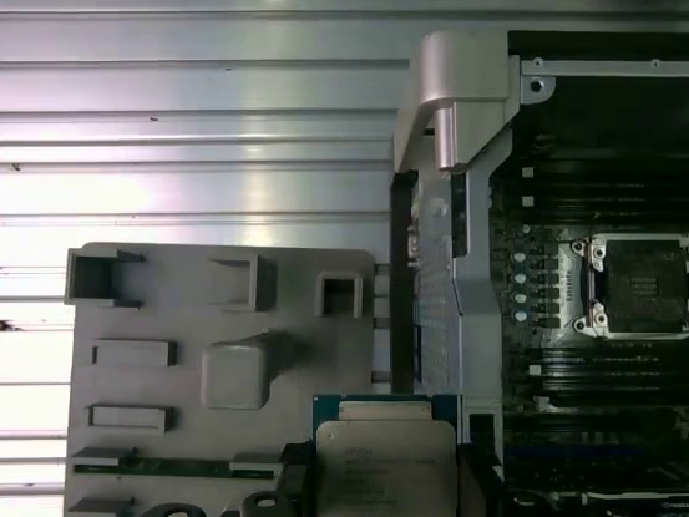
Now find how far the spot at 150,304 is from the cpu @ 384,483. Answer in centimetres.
~27.0 centimetres
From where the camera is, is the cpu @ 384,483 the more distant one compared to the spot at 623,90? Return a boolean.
false
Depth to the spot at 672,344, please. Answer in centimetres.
~33.9 centimetres
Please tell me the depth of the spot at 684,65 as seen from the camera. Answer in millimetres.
~205 millimetres
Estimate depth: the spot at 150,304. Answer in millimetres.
~362 millimetres
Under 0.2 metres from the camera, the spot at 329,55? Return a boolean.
false
